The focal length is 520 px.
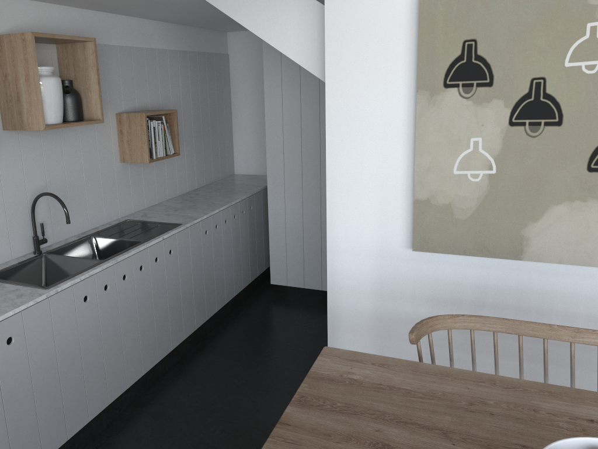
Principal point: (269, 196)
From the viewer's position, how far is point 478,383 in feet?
5.07

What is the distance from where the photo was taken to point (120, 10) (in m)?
3.37

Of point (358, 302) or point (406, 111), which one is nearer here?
point (406, 111)

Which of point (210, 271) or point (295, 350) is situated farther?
point (210, 271)

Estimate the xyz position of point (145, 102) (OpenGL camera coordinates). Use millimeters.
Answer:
(-935, 707, -3878)

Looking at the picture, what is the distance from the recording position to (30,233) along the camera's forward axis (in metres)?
2.96

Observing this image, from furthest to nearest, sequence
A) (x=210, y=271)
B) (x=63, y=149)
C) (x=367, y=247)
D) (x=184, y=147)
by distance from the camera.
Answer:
1. (x=184, y=147)
2. (x=210, y=271)
3. (x=63, y=149)
4. (x=367, y=247)

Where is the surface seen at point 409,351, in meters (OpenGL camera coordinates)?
(0.76, -0.83, -2.79)

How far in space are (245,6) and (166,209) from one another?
1.66 m

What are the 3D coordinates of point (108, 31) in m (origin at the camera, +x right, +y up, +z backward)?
(-1.09, 1.11, -3.48)

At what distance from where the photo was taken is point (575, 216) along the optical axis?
229 cm

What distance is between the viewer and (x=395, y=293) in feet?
9.03

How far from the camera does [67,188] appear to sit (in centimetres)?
320

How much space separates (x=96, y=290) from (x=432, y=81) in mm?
1955

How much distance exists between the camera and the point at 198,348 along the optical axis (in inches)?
142

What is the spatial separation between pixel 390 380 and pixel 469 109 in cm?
136

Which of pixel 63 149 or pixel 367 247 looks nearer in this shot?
pixel 367 247

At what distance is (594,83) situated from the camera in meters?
2.16

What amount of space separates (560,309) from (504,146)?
834mm

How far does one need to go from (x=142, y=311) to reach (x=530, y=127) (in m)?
2.27

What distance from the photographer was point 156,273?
315 cm

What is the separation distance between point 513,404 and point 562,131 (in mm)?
1314

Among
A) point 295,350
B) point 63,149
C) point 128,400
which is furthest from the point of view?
point 295,350
